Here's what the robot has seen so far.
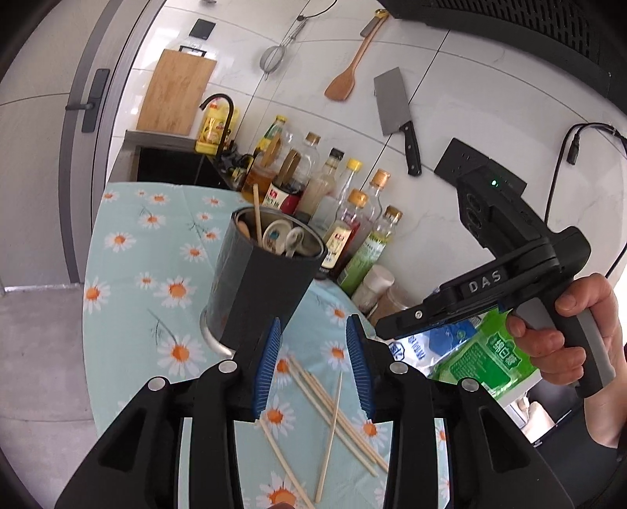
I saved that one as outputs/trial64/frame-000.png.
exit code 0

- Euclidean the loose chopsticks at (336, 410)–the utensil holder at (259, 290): 18.6 centimetres
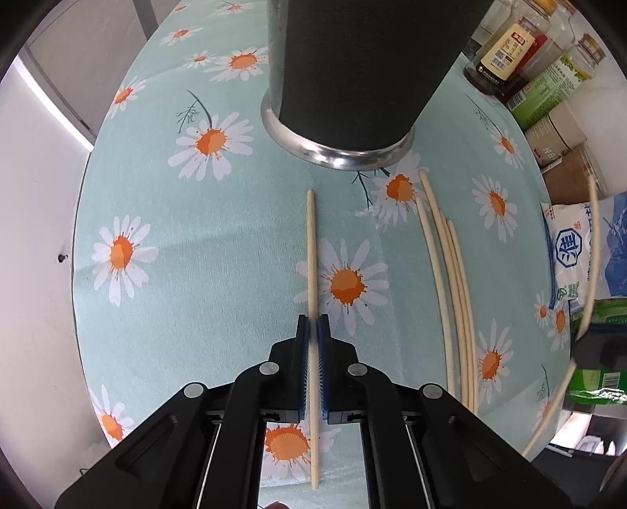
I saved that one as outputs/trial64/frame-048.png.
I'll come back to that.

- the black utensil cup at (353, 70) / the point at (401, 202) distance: 9.1 centimetres
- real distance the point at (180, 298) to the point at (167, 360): 3.9 centimetres
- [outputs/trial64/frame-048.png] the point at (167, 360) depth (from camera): 11.5 centimetres
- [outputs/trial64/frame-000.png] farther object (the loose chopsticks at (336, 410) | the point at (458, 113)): The point at (458, 113)
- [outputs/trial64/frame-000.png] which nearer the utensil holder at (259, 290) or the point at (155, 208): The utensil holder at (259, 290)
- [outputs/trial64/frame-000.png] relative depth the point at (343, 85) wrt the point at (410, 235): 7.4 centimetres
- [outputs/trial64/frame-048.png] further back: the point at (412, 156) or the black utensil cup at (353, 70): The point at (412, 156)
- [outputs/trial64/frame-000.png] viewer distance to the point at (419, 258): 45.1 centimetres
